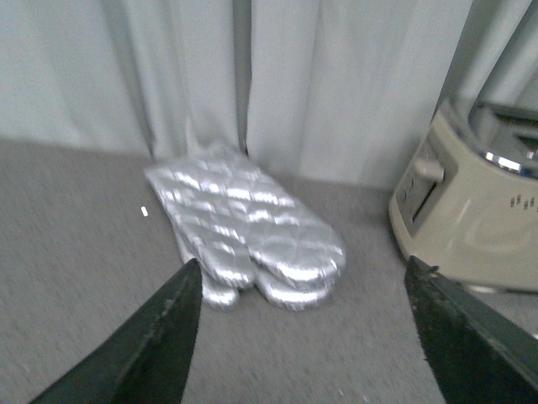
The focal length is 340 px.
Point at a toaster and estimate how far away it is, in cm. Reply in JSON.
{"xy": [464, 202], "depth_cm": 34.3}
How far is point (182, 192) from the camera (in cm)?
43.6
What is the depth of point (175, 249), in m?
0.410
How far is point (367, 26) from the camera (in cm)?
40.7
